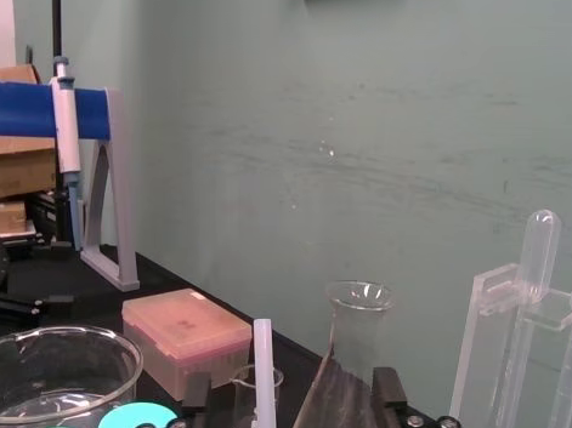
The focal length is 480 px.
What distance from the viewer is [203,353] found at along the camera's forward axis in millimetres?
425

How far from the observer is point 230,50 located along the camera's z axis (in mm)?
1031

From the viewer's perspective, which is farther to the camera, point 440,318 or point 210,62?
point 210,62

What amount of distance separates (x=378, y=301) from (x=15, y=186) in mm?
1787

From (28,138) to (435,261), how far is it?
1571mm

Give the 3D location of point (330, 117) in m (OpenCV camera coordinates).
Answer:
(0.078, -0.170, 0.842)

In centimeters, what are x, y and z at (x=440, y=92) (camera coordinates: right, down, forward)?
(21.8, -17.2, 68.9)

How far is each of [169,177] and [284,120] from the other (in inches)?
18.74

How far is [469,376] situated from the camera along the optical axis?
23.3 cm

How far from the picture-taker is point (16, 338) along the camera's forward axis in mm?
272

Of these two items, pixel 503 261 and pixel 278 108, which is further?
pixel 278 108

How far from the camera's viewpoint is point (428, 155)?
0.712 m

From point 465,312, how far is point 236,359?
1.258 feet

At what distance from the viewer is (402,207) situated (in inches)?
29.57

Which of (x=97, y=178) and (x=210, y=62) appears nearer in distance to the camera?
(x=97, y=178)

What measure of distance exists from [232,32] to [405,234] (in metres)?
0.580

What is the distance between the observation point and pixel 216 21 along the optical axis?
3.473ft

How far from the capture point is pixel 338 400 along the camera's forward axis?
0.980ft

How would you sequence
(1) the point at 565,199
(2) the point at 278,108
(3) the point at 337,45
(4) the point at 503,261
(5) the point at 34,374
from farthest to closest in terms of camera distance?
(2) the point at 278,108, (3) the point at 337,45, (4) the point at 503,261, (1) the point at 565,199, (5) the point at 34,374

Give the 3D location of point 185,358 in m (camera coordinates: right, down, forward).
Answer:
(-0.088, 0.126, 0.412)

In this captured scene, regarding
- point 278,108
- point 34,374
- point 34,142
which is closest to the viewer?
point 34,374

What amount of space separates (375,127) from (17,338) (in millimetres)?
623

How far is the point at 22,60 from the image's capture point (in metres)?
2.317
